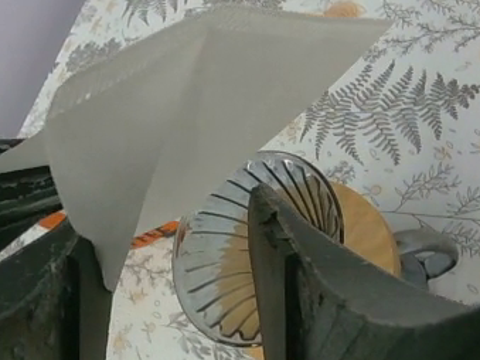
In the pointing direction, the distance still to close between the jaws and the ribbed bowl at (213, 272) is seven centimetres.
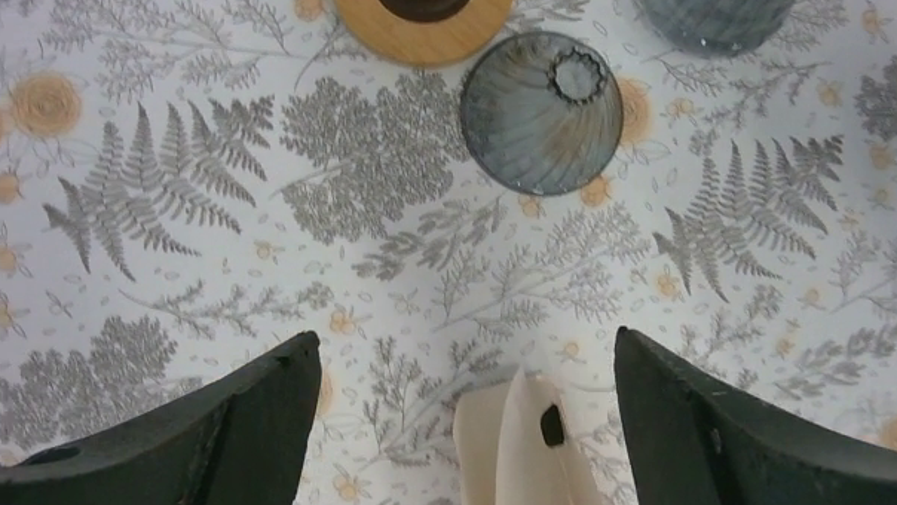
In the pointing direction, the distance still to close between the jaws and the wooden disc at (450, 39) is twenty-seven centimetres.
